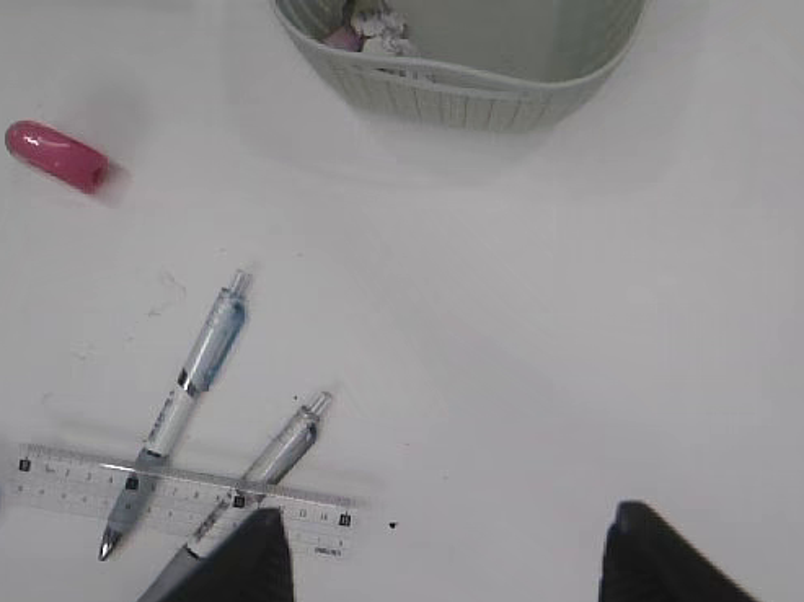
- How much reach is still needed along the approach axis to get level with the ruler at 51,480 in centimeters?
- Still 22.4 cm.
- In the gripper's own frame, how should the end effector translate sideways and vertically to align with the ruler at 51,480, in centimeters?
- Move the gripper 17.9 cm left and 13.2 cm down.
